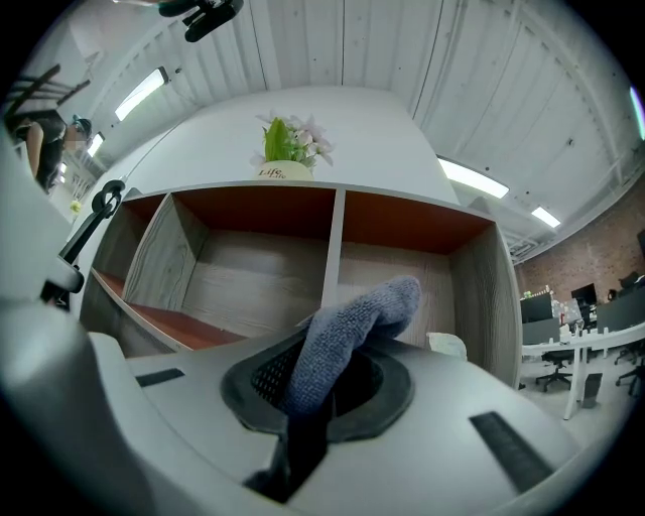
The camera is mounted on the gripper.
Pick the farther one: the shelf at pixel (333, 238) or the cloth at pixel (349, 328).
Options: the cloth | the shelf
the shelf
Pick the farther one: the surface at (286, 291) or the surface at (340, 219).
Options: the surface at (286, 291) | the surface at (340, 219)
the surface at (286, 291)
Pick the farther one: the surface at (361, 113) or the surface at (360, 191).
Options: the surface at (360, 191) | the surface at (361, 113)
the surface at (361, 113)
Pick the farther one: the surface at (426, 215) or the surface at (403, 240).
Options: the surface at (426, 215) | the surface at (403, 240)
the surface at (403, 240)
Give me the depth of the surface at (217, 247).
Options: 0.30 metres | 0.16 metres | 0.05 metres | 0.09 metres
0.30 metres
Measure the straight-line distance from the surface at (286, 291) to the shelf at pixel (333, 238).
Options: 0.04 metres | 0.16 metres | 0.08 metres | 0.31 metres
0.16 metres
